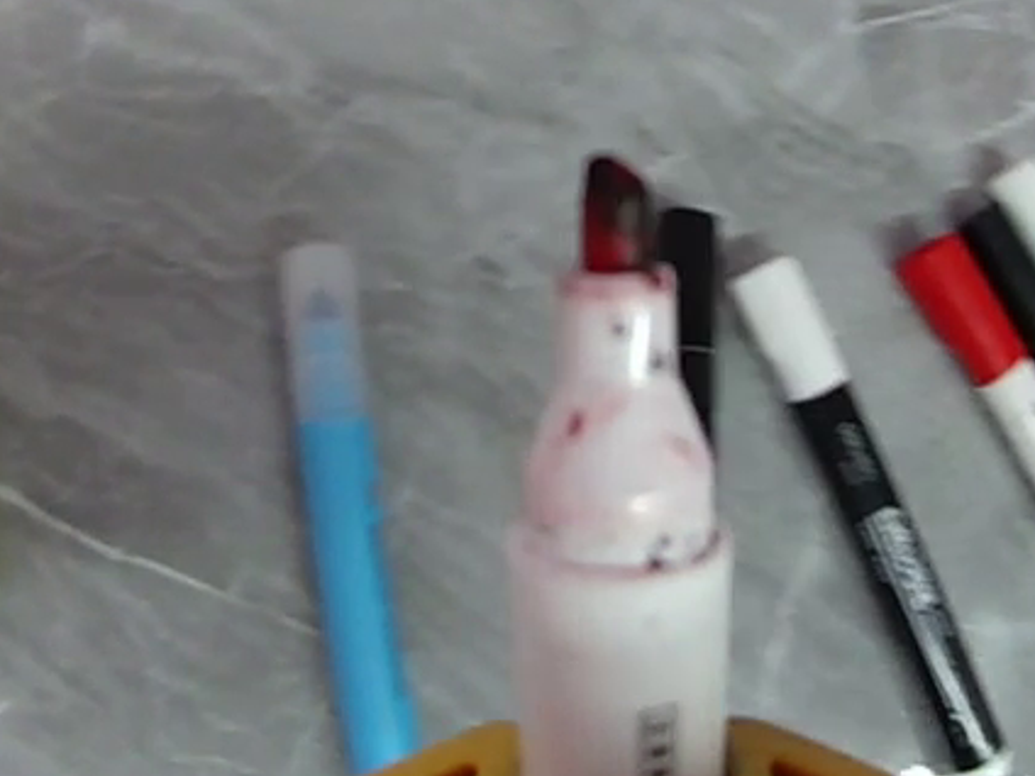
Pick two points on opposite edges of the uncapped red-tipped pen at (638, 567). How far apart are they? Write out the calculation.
Real span ≈ 1.4 cm
Endpoints: (511, 567), (731, 567)
Span in the image = 731 - 511 = 220 px
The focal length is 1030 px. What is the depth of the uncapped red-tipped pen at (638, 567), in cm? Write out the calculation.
Distance = focal length · real span / span in the image = 1030 · 1.4 / 220 = 6.6 cm
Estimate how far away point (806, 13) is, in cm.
26.6
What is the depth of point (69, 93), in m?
0.199
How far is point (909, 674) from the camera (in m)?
0.233
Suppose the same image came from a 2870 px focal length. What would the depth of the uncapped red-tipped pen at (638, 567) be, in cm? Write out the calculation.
Distance = focal length · real span / span in the image = 2870 · 1.4 / 220 = 18.3 cm
